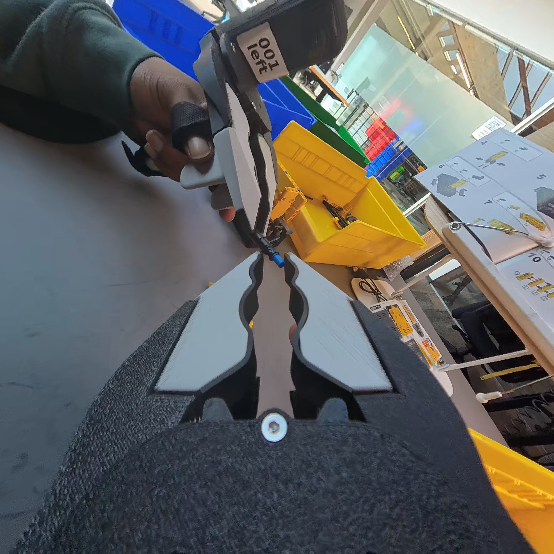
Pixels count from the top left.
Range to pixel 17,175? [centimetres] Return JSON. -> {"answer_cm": 17.5}
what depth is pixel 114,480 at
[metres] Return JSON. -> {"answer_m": 0.044}
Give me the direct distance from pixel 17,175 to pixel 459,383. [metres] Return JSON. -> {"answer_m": 0.672}
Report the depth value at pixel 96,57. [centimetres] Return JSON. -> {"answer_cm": 18.5}
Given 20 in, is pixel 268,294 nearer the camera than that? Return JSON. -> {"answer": true}
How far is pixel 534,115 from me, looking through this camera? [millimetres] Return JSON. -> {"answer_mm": 2790}
